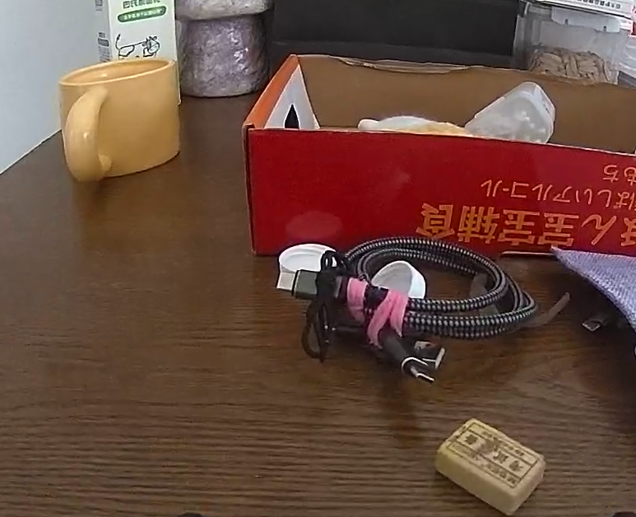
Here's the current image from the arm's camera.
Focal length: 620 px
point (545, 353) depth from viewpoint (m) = 0.252
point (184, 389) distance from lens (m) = 0.236
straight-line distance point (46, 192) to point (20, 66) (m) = 0.463
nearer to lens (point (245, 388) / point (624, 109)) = point (245, 388)
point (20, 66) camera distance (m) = 0.778
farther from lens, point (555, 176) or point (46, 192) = point (46, 192)
